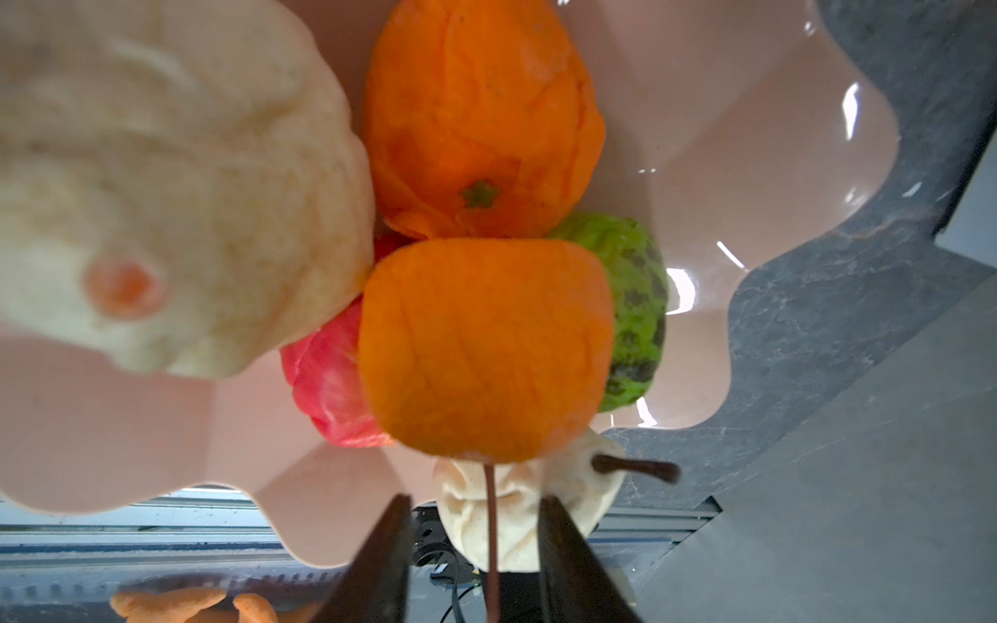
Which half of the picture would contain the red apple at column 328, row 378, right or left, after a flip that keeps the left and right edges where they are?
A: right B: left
B: left
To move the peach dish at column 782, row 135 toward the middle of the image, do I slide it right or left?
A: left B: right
A: left
